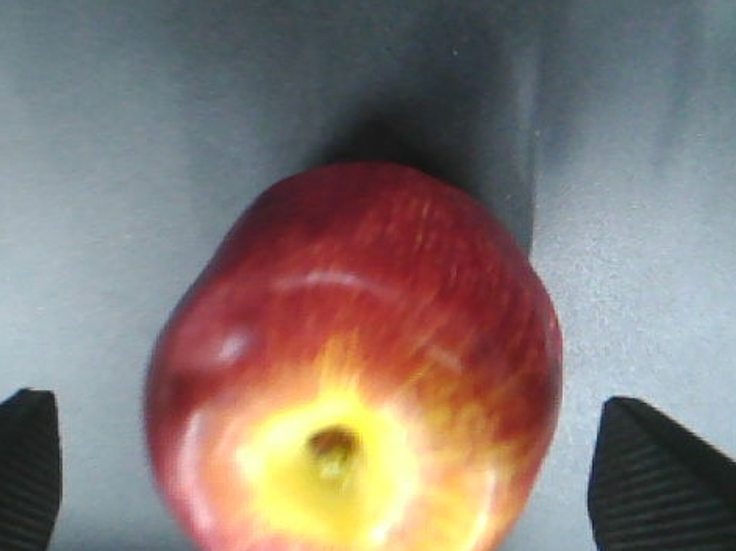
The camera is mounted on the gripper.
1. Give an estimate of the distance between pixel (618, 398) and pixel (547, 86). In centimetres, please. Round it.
They're about 7 cm apart.
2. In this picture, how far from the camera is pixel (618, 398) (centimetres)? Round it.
It's 12 cm away.
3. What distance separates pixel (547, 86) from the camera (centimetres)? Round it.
Somewhere near 17 cm.
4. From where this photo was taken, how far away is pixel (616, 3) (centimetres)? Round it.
16 cm, roughly.
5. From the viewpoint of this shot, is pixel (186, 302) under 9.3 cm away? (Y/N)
N
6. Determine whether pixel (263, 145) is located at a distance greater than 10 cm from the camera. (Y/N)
Y
